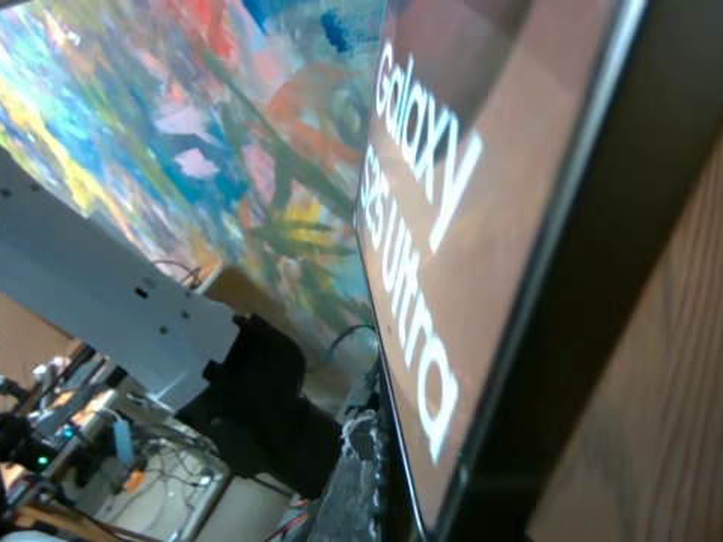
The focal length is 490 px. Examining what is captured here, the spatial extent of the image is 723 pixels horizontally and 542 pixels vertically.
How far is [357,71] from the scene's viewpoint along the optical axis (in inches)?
33.07

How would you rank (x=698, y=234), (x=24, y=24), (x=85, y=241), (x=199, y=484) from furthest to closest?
(x=199, y=484)
(x=24, y=24)
(x=698, y=234)
(x=85, y=241)

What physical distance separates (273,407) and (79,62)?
4.123 feet

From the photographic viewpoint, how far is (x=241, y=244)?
1555 mm

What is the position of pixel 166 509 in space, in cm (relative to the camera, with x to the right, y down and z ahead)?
(-104.4, 128.3, 267.3)

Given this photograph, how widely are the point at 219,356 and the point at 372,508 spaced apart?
0.30m

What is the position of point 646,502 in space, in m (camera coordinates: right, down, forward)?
(0.149, 0.121, 0.246)

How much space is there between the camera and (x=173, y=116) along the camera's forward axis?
3.997 ft

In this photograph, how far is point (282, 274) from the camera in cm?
157.3

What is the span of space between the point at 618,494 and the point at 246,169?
1129 mm

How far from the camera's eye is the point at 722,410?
0.25 meters

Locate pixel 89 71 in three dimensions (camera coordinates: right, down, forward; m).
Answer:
(-0.683, -0.503, 1.258)

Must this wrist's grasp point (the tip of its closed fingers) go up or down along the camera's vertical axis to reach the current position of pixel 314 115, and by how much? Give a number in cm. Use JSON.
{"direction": "up", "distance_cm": 34.3}

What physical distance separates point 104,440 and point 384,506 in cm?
155.7

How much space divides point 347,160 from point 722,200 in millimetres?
763

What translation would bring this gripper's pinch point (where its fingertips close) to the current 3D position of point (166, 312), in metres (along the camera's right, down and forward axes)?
(-0.133, -0.007, 0.235)

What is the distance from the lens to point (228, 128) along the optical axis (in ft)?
3.75

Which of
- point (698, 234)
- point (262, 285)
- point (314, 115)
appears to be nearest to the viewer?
point (698, 234)

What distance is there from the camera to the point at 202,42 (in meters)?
0.98

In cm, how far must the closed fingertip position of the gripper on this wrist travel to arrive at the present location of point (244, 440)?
28.3

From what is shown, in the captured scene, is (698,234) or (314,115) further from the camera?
(314,115)

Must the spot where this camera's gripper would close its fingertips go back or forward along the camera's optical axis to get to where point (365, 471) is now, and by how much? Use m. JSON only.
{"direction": "back", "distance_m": 0.025}

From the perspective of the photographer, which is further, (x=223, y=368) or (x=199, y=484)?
(x=199, y=484)

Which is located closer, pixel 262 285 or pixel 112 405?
pixel 112 405

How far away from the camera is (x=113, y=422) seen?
1.38 m

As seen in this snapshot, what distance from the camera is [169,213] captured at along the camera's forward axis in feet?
5.39

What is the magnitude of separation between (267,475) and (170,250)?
64.71 inches
